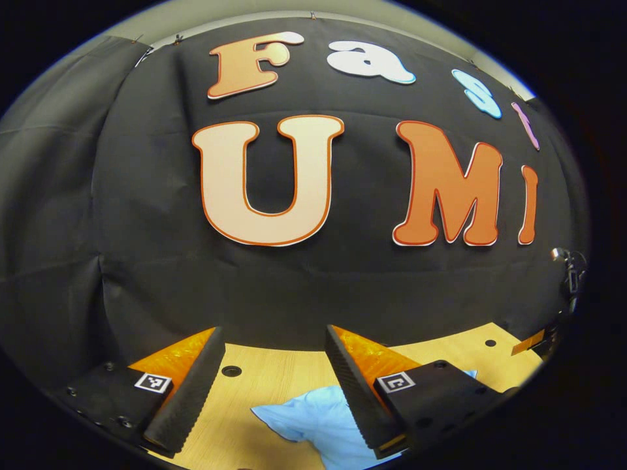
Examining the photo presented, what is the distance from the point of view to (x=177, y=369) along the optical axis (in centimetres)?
6.8

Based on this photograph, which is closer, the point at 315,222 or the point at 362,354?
the point at 362,354

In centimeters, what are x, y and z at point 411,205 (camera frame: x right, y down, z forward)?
(21.2, -7.1, 40.9)

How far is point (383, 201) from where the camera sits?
0.42 metres

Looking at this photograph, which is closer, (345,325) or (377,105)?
(377,105)

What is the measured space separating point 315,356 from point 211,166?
65.3 cm

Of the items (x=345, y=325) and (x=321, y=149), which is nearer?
(x=321, y=149)

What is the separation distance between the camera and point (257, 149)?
0.41m

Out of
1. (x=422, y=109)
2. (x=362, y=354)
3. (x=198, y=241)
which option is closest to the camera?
(x=362, y=354)

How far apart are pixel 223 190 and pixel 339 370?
0.45 metres

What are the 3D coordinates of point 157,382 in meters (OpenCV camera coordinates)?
(-0.063, 0.074, 0.048)

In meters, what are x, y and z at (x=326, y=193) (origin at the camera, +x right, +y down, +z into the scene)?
(0.028, -0.096, 0.423)

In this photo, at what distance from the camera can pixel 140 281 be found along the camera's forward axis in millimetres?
409

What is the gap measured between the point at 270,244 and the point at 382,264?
25.9 centimetres

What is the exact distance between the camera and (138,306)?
0.40 meters

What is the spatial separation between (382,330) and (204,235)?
556mm

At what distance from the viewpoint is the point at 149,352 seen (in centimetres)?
39.1

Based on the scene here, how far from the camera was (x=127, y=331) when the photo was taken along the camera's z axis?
0.36 metres

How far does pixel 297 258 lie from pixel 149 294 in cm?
43.1

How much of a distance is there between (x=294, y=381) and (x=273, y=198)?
1.714ft

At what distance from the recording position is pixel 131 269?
0.39 metres

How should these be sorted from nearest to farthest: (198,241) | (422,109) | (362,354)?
1. (362,354)
2. (422,109)
3. (198,241)

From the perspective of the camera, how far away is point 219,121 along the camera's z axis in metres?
0.40
